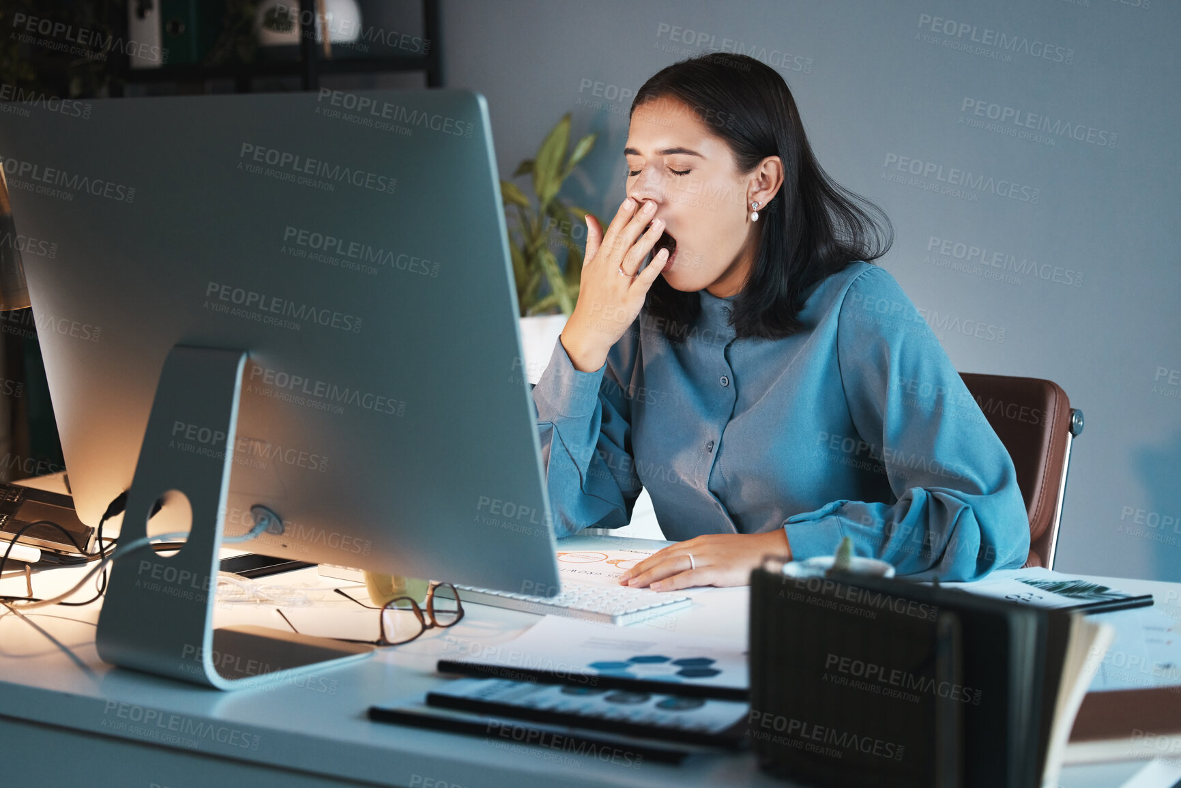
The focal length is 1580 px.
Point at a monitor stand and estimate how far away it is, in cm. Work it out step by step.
Location: (188, 576)
Edge pixels: (176, 345), (207, 686)
Apparent size = √((207 − 176)² + (686 − 345)²) = 342 px
Actual size ≈ 25.7 cm
Distance from the camera = focal length × actual size / apparent size = 1580 × 25.7 / 342 = 118.7 cm
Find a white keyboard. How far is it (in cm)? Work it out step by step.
Location: (583, 602)
Edge pixels: (460, 598), (688, 605)
Apparent size = √((688 − 460)² + (605 − 598)²) = 228 px
Actual size ≈ 19.2 cm
Distance from the camera = focal length × actual size / apparent size = 1580 × 19.2 / 228 = 133.1 cm
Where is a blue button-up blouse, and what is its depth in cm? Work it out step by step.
Location: (788, 436)
Edge pixels: (536, 404), (1011, 461)
Apparent size = √((1011 − 536)² + (461 − 404)²) = 478 px
Actual size ≈ 49.6 cm
Distance from the camera = focal length × actual size / apparent size = 1580 × 49.6 / 478 = 163.9 cm
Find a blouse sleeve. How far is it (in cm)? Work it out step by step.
Location: (917, 451)
Edge pixels: (864, 272), (954, 579)
Apparent size = √((954 − 864)² + (579 − 272)²) = 320 px
Actual size ≈ 30.4 cm
Distance from the camera = focal length × actual size / apparent size = 1580 × 30.4 / 320 = 150.1 cm
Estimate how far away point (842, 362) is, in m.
1.631
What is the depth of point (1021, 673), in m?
0.977
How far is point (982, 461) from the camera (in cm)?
149.6
